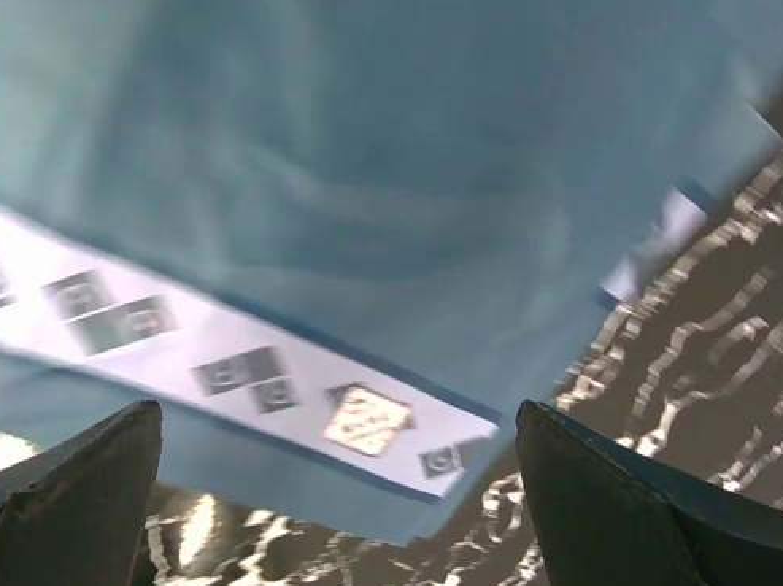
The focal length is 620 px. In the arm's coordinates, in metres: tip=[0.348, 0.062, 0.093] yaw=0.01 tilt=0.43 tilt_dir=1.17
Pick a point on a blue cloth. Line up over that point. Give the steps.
Blue cloth: pixel (394, 148)
Spot straight below the gripper: (295, 280)
Error right in the picture ≈ 0.034 m
Error up in the picture ≈ 0.045 m
Picture right, in the arm's axes = (cos(yaw), sin(yaw)) = (cos(0.01), sin(0.01)) = (1.000, 0.010)
Picture up, in the arm's axes = (-sin(yaw), cos(yaw)) = (-0.010, 1.000)
Move = error right × picture right + error up × picture up = 0.034 × (1.000, 0.010) + 0.045 × (-0.010, 1.000) = (0.034, 0.045) m
Target = tip + move = (0.348, 0.062) + (0.034, 0.045) = (0.382, 0.107) m
Length of the move = √(0.034² + 0.045²) = 0.056 m
Already lined up (within 0.02 m)? 0.056 ≥ 0.02, so no
